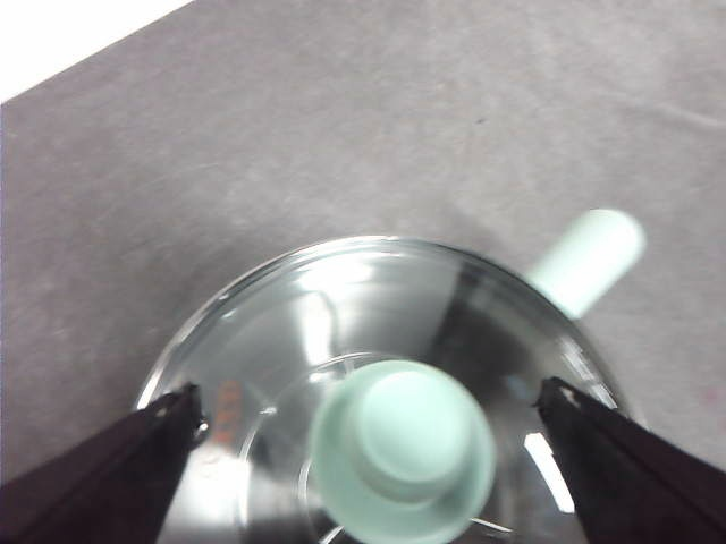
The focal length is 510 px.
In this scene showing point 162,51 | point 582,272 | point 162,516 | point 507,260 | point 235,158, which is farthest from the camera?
point 162,51

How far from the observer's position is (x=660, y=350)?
337 mm

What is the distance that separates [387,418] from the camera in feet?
0.394

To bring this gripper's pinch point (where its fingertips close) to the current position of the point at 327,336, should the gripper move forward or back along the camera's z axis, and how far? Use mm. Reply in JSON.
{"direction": "forward", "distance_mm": 81}

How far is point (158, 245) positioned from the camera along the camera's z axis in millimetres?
352

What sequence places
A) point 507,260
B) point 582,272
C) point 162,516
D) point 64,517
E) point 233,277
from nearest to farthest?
point 64,517
point 162,516
point 582,272
point 233,277
point 507,260

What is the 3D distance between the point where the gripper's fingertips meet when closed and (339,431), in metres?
0.014

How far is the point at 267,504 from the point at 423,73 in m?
0.383

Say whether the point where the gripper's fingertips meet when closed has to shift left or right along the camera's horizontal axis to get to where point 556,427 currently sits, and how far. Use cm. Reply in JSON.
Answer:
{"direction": "right", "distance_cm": 3.9}

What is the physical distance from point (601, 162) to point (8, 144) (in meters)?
0.459

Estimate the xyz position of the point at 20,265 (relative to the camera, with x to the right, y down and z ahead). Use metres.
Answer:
(-0.230, -0.004, 0.339)

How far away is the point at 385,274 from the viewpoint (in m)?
0.196

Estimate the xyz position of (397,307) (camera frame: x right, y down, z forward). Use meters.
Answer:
(0.010, 0.014, 0.203)

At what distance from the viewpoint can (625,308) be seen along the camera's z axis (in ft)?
1.154

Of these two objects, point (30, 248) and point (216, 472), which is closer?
point (216, 472)

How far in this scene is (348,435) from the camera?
0.399 ft

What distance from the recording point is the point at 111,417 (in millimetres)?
294

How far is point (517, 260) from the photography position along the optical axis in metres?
0.365

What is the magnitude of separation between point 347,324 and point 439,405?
0.283 feet

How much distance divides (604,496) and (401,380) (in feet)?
0.160

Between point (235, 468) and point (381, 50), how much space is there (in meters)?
0.396

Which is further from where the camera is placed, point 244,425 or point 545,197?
point 545,197

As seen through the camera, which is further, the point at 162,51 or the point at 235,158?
the point at 162,51

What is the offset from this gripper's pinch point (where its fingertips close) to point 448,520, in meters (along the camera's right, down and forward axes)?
(0.018, 0.031, 0.004)

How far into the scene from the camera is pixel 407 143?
0.414 meters

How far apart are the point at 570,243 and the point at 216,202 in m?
0.248

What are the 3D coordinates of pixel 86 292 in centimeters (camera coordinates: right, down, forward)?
(-18.2, 1.3, 33.1)
